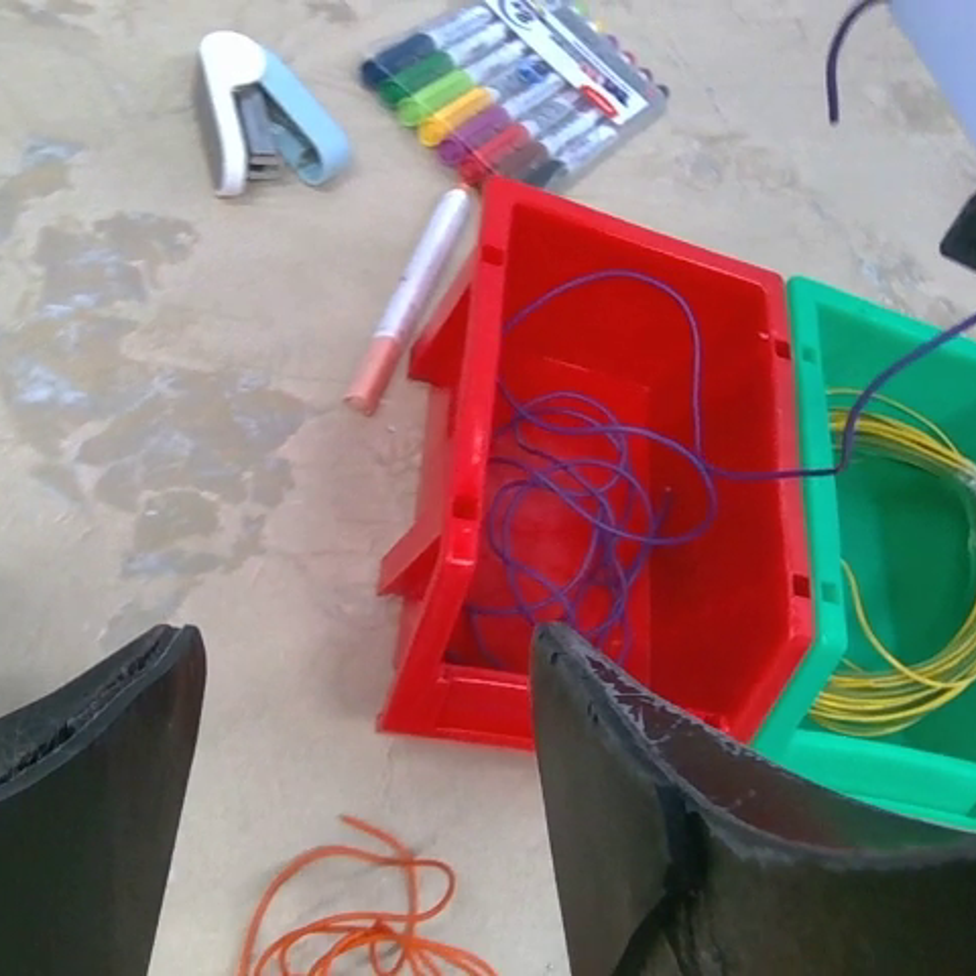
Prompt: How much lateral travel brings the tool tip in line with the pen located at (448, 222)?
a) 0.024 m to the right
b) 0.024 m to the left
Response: a

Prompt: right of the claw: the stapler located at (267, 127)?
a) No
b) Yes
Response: a

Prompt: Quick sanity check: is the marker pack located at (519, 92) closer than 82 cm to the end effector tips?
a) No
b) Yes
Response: b

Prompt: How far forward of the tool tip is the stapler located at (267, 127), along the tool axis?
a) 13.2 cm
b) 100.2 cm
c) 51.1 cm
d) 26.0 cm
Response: d

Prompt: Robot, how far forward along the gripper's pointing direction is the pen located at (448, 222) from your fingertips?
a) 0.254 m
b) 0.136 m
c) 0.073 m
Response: a

